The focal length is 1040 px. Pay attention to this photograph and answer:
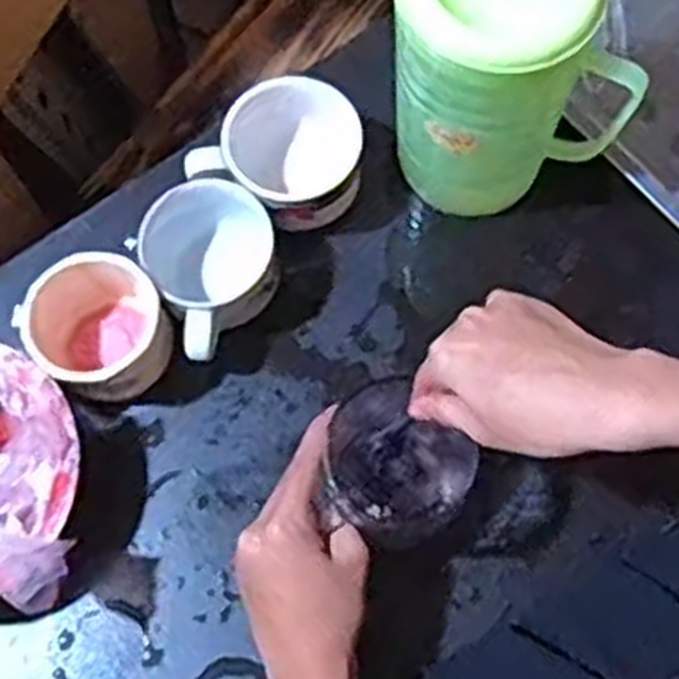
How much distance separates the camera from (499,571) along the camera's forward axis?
627mm

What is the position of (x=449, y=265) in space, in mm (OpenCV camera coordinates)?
(74, -50, 688)

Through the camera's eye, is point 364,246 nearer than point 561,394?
No

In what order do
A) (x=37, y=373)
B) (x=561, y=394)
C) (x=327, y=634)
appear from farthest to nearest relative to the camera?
(x=37, y=373), (x=327, y=634), (x=561, y=394)

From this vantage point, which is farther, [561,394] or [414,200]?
[414,200]

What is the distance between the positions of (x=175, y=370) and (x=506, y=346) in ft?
0.882

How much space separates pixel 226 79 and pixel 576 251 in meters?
0.341

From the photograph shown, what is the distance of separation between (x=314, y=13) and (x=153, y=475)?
43.2 centimetres

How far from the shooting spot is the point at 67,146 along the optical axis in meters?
0.979

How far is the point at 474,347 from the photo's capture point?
468 mm

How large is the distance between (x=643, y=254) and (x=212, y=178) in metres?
0.294

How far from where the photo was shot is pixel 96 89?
0.960 metres

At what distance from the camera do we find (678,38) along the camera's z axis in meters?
0.733

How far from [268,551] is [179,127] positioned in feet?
1.423

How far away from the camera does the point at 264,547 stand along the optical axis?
533 mm

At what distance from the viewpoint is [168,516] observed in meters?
0.644

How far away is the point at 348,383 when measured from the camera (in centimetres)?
66.5

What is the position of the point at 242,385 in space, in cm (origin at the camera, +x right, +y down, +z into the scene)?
(-6.1, 2.8, 66.5)

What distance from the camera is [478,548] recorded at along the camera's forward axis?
2.077ft

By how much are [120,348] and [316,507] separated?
19.1 centimetres

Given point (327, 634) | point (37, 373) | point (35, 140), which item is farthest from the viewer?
point (35, 140)

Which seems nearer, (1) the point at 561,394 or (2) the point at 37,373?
(1) the point at 561,394

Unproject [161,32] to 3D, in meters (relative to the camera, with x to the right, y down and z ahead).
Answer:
(-0.175, -0.302, 1.011)
